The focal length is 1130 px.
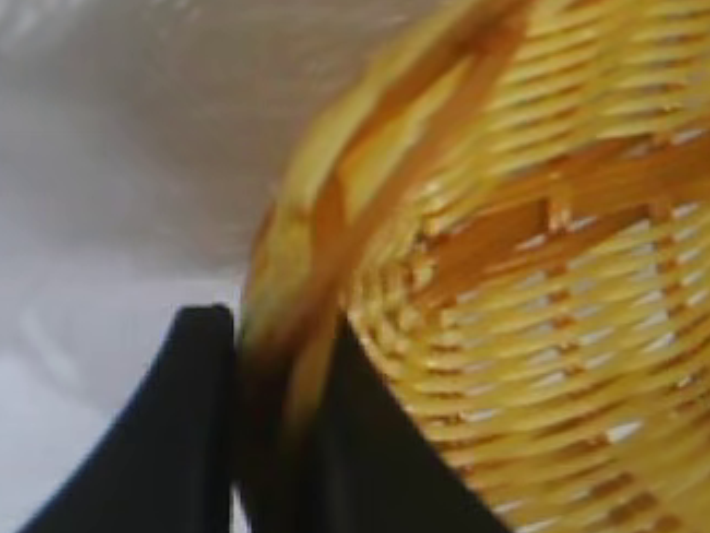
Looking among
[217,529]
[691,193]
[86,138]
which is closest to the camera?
[217,529]

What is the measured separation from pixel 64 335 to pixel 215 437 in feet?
0.317

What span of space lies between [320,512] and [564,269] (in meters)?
0.115

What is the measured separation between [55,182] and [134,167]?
1.3cm

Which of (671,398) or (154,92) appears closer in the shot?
(154,92)

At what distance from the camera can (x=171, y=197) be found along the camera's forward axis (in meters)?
0.184

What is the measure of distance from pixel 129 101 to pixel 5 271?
0.033m

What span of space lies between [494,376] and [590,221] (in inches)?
1.20

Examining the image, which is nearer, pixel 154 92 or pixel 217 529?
pixel 217 529

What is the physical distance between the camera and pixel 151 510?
0.272 ft

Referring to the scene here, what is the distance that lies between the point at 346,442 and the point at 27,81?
93 millimetres

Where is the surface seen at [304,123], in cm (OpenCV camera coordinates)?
(-0.8, -2.3, 18.4)

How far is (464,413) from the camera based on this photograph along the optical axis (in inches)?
7.35

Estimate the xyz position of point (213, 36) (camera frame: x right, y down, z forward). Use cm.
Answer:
(-2.2, -3.6, 17.5)

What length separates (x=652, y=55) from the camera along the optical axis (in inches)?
7.27

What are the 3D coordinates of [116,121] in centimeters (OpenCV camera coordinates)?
(-3.7, -2.3, 17.3)

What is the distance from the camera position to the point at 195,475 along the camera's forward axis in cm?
8.8

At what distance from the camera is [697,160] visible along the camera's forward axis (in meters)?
0.201

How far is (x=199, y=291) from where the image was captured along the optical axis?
7.70 inches

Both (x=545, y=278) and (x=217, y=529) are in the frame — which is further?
(x=545, y=278)

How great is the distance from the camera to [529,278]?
0.190 m

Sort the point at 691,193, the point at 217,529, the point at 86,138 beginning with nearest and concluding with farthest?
1. the point at 217,529
2. the point at 86,138
3. the point at 691,193

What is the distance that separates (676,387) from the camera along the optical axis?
20.9 centimetres
